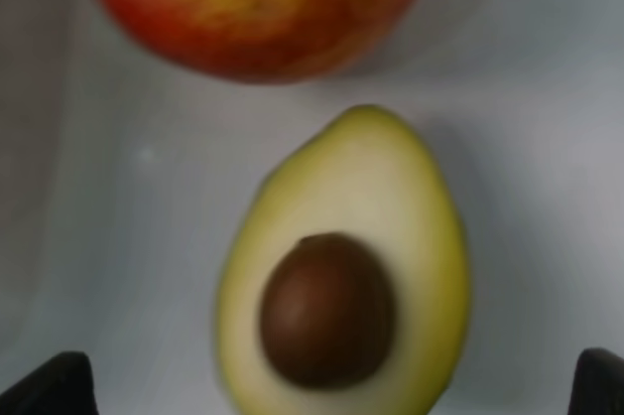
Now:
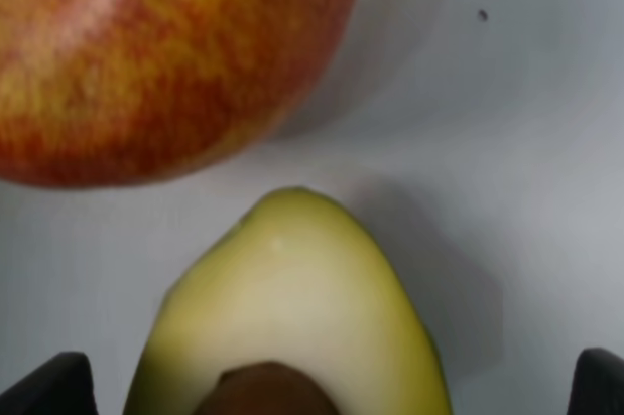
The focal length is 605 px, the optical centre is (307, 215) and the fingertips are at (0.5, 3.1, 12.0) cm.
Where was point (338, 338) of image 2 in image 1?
[389, 218]
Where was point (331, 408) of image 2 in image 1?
[377, 269]
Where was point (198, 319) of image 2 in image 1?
[285, 199]
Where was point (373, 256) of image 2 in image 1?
[423, 161]
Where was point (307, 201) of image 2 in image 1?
[378, 115]
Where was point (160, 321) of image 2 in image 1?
[256, 201]
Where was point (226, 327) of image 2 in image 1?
[306, 205]
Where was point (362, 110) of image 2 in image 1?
[423, 59]
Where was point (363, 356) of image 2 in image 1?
[406, 233]
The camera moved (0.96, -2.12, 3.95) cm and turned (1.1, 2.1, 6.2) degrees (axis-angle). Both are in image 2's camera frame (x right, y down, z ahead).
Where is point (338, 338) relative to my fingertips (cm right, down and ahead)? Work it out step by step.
Same point in image 1: (389, 218)
Lens distortion: small
With the camera's turn undone = (389, 218) rotated by (-1.1, -2.1, -6.2) degrees = (367, 222)
Shift in y = 222 - 338 = -116 px
Pixels from centre = 222 - 215 = 7 px
Depth = (focal length * move down - pixels from centre * move ahead) / shift = (605 * (-2.12) - 7 * 3.95) / (-116) = (-1282.6 - 27.65) / (-116) = -1310.25 / (-116) = 11.3 cm
Right of the camera = (x - centre x) * depth / focal length = (338 - 307) * 11.3 / 605 = 0.6 cm
Down from the camera = (y - centre y) * depth / focal length = (338 - 215) * 11.3 / 605 = 2.3 cm
Offset = (right, down, depth) - fingertips = (0.6, 2.3, 11.3) - (0.5, 3.1, 12.0) = (0.1, -0.8, -0.7) cm
Between the fingers? yes
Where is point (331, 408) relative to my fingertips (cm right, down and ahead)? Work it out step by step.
Same point in image 1: (377, 269)
Lens distortion: small
With the camera's turn undone = (377, 269) rotated by (-1.1, -2.1, -6.2) degrees = (361, 274)
Shift in y = 274 - 408 = -134 px
Pixels from centre = 274 - 215 = 59 px
Depth = (focal length * move down - pixels from centre * move ahead) / shift = (605 * (-2.12) - 59 * 3.95) / (-134) = (-1282.6 - 233.05) / (-134) = -1515.65 / (-134) = 11.3 cm
Right of the camera = (x - centre x) * depth / focal length = (331 - 307) * 11.3 / 605 = 0.4 cm
Down from the camera = (y - centre y) * depth / focal length = (408 - 215) * 11.3 / 605 = 3.6 cm
Offset = (right, down, depth) - fingertips = (0.4, 3.6, 11.3) - (0.5, 3.1, 12.0) = (-0.1, 0.5, -0.7) cm
Between the fingers? yes
